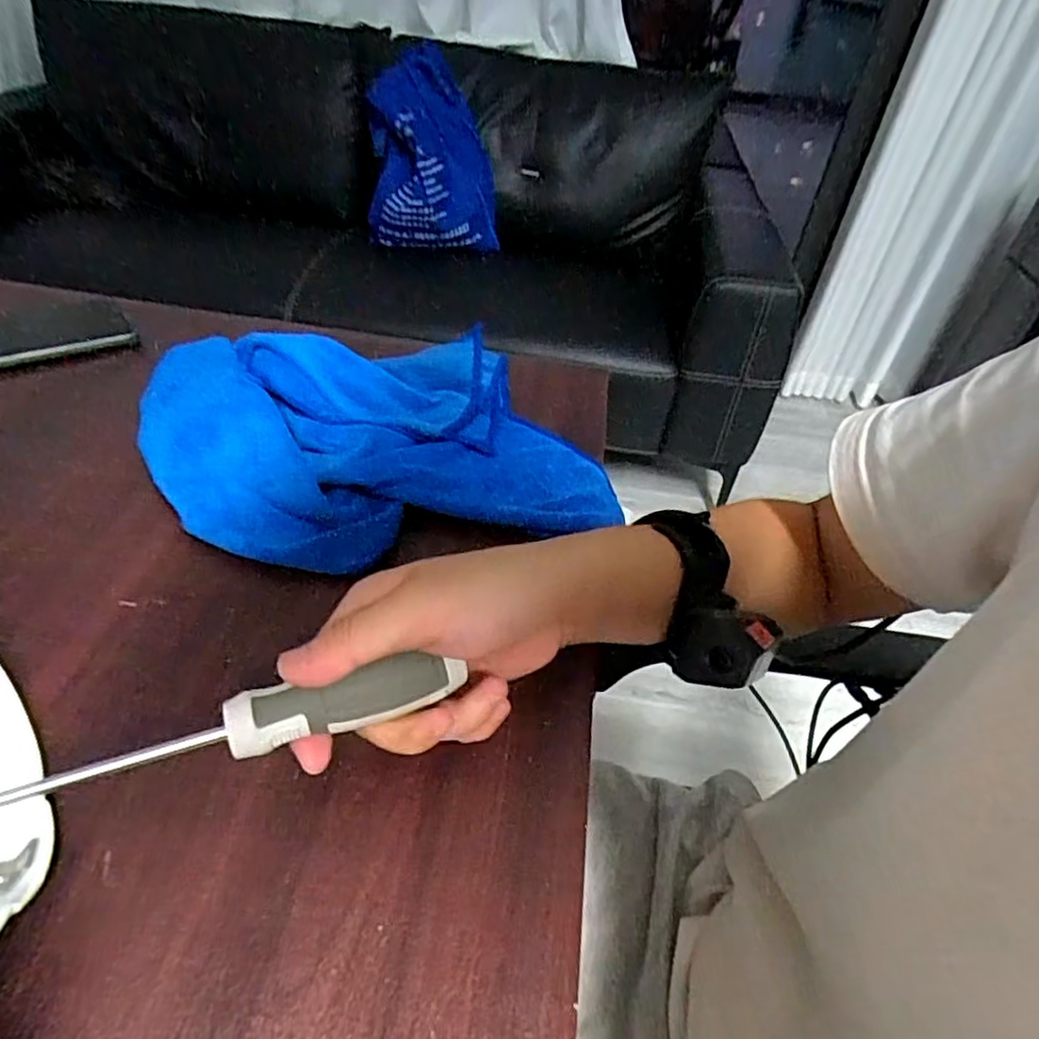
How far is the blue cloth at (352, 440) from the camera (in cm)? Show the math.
Opposite edges: (146, 471), (606, 474)
Real size ~ 28.9 cm
Size in the image = sqrt((606 - 146)**2 + (474 - 471)**2) = 460 px
Focal length ~ 660 px
Depth = focal length * real size / size in the image = 660 * 28.9 / 460 = 41.5 cm
